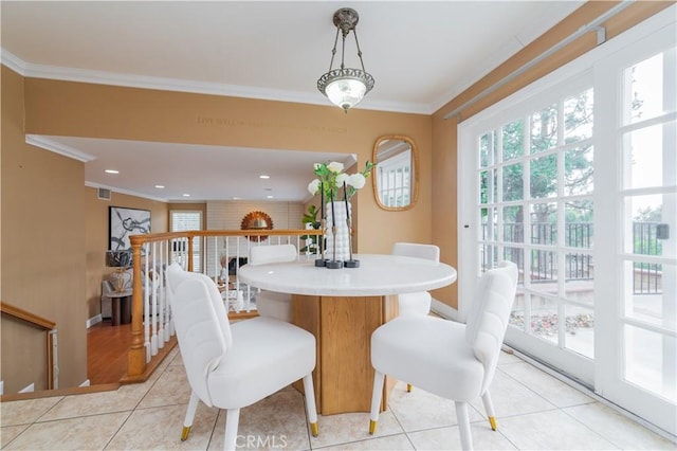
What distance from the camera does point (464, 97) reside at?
9.04 feet

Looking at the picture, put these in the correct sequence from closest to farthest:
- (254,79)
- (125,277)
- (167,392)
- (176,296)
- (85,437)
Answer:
(176,296) → (85,437) → (167,392) → (254,79) → (125,277)

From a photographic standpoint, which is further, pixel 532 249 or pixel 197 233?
pixel 197 233

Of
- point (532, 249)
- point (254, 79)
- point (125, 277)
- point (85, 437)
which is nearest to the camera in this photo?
point (85, 437)

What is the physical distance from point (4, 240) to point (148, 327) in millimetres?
1374

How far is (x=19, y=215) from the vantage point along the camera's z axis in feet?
7.80

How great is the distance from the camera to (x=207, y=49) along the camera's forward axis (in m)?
2.20

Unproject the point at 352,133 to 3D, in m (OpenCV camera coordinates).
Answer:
(0.15, -0.99, 3.12)

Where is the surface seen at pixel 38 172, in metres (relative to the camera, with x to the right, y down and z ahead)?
(-2.71, -0.48, 2.61)

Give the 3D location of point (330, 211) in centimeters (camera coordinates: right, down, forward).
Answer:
(-5, -8, 165)

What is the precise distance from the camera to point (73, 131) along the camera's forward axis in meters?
2.53

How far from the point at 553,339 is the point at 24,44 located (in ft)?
14.2

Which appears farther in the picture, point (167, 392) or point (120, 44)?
point (120, 44)

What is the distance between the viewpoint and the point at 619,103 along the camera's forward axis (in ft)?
5.00

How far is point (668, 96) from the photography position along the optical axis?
1356 mm

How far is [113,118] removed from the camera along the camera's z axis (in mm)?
2590

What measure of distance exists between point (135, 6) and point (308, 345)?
2.23 meters

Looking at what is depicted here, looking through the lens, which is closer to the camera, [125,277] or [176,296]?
[176,296]

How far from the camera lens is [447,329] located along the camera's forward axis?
4.26 feet

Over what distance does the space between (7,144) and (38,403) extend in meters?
2.03

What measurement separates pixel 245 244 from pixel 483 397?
8.47 m

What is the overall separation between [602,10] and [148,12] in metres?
2.66

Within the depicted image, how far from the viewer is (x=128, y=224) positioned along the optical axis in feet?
21.2
